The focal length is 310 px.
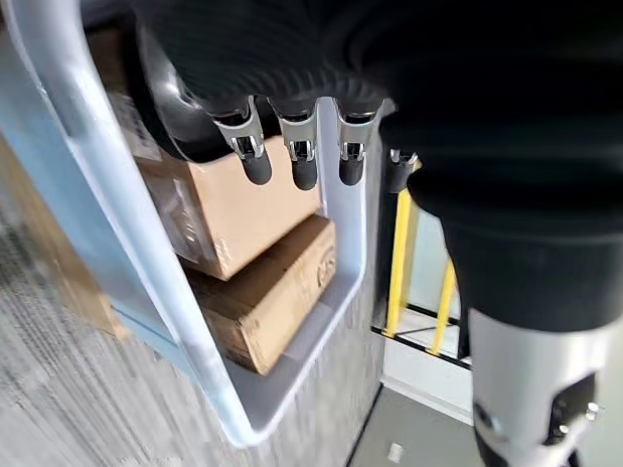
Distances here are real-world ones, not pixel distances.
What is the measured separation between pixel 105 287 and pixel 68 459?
0.49 metres

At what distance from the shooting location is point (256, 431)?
15.49 inches

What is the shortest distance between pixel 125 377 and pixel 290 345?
0.46 m

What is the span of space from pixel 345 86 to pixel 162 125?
288 mm

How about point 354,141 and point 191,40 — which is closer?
point 191,40

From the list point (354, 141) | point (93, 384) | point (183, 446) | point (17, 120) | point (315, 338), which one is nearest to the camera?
point (354, 141)

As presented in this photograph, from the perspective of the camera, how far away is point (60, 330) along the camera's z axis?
57.9 centimetres

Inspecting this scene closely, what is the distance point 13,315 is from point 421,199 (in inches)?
27.07

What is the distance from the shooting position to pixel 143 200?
20.4 centimetres

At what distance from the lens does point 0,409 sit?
0.52 m

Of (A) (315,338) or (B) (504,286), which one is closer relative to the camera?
(B) (504,286)

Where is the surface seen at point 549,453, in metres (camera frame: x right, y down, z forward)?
(0.056, 0.052, 0.070)

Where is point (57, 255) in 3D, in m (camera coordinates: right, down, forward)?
(-0.366, 0.032, 0.470)

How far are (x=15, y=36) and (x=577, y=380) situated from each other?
0.828 ft

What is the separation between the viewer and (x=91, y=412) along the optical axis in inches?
25.83

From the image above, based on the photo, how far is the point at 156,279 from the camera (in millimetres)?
229

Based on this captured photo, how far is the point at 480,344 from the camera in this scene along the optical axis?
0.235 feet

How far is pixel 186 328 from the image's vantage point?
0.852ft

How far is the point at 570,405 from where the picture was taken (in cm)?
6.4

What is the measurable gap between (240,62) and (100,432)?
885 millimetres

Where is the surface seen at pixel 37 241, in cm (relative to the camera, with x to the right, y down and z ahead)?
(-41.8, 1.3, 49.8)

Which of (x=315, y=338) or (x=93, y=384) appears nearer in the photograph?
(x=315, y=338)

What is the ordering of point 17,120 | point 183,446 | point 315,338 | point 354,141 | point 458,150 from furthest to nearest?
point 183,446 > point 315,338 > point 17,120 > point 354,141 > point 458,150
